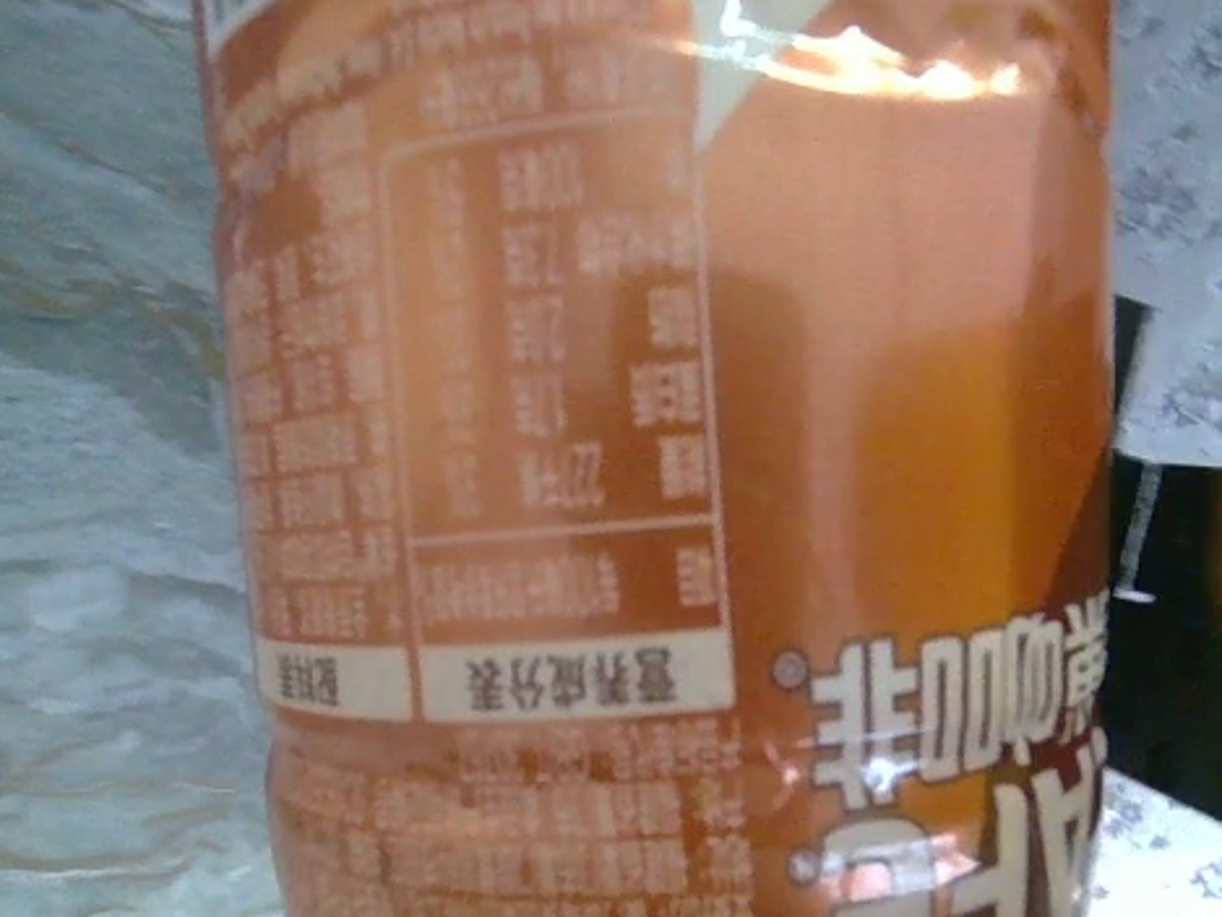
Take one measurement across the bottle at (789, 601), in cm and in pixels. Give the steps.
Physical size ≈ 4.7 cm
Endpoints: (254, 601), (1103, 601)
Apparent size = 1103 - 254 = 849 px
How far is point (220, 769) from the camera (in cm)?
27.1
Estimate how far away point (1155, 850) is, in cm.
65.1
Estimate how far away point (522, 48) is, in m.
0.045
